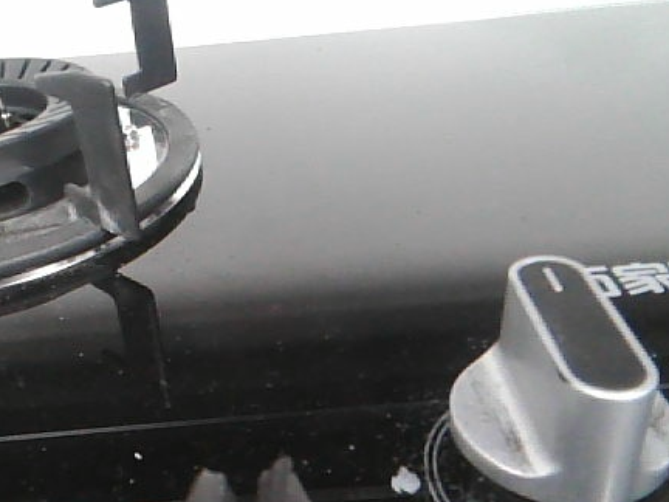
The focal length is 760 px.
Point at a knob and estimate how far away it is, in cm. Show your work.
Location: (564, 391)
Edges: (528, 497), (617, 312)
Apparent size = √((617 - 528)² + (497 - 312)²) = 205 px
True size ≈ 3.7 cm
Distance = focal length · true size / apparent size = 760 · 3.7 / 205 = 13.7 cm
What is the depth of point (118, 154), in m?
0.24
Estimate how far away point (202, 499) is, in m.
0.10
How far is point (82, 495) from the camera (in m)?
0.18
